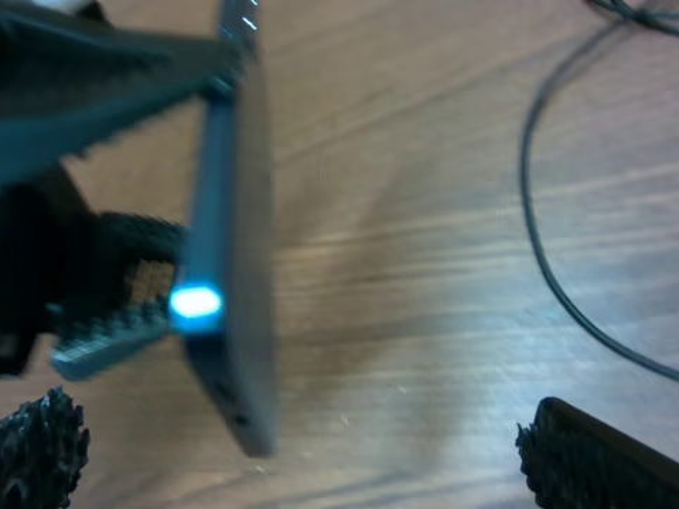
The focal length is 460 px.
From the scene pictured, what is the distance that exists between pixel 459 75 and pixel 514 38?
0.047m

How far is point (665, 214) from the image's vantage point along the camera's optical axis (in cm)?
27.5

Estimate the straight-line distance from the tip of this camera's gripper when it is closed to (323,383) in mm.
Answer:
224

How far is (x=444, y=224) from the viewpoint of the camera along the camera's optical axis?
321mm

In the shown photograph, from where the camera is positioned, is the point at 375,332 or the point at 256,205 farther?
the point at 375,332

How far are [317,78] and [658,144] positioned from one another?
263 mm

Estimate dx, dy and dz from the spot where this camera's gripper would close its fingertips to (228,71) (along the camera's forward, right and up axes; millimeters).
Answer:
(3, -18, 74)

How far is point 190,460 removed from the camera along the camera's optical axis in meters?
0.328

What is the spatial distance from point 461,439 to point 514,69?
10.20 inches

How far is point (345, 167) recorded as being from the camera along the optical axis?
1.203 ft

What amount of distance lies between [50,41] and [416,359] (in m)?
0.254

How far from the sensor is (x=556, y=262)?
28.7 centimetres

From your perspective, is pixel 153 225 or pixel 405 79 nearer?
pixel 153 225

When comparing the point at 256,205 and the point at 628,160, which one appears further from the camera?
the point at 628,160

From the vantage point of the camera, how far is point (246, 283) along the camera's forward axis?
3.56 inches

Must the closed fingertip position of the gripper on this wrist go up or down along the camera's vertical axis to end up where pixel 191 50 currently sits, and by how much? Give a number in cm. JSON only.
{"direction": "up", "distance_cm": 8.0}

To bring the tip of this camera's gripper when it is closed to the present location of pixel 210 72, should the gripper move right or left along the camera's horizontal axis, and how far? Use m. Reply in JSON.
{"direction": "left", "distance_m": 0.022}

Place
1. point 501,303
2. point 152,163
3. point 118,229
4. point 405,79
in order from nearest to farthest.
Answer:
point 118,229
point 501,303
point 405,79
point 152,163

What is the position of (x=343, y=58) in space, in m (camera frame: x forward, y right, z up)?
(0.407, 0.003, 0.174)

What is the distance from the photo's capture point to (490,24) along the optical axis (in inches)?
14.30

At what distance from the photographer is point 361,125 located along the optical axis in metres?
0.375

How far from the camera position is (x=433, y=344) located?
296 mm

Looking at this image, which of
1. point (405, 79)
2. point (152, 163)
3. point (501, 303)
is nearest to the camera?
point (501, 303)

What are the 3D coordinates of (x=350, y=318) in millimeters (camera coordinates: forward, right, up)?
(322, 7, -45)

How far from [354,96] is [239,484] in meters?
0.311

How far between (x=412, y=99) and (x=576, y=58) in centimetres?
11.5

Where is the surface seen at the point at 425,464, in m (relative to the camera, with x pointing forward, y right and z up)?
(0.274, 0.050, -0.124)
